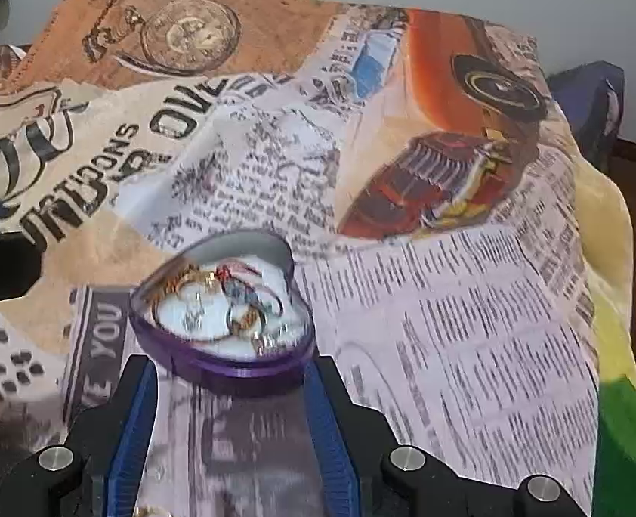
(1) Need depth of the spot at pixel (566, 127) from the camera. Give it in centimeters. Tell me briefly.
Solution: About 54.7 centimeters.
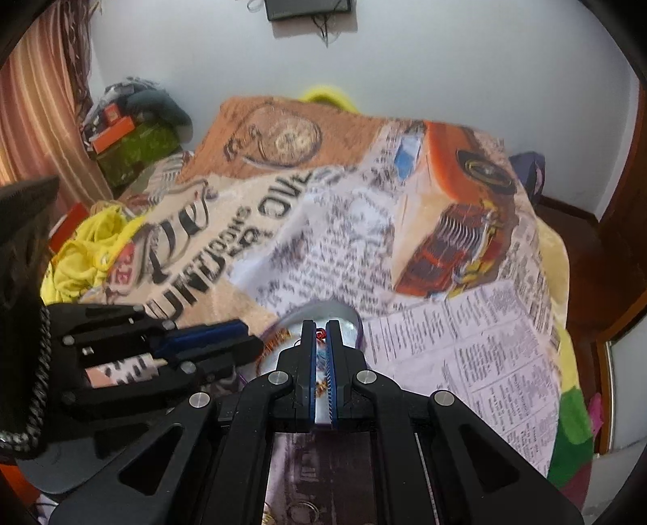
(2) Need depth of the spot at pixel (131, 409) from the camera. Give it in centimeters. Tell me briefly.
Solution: About 6.5 centimeters.
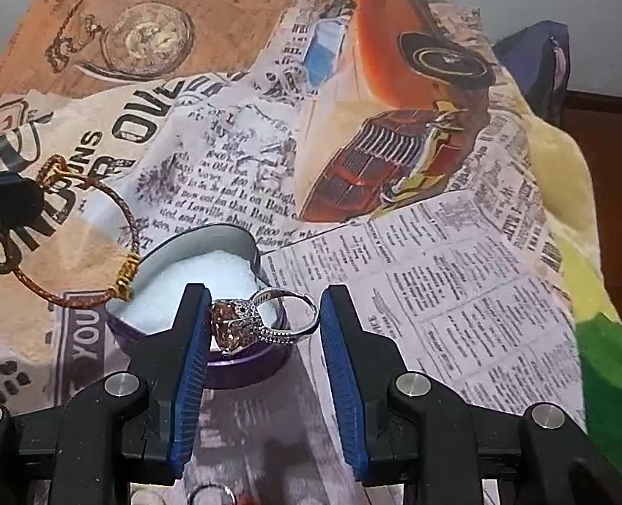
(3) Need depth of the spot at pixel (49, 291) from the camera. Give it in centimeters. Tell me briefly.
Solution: About 26.1 centimeters.
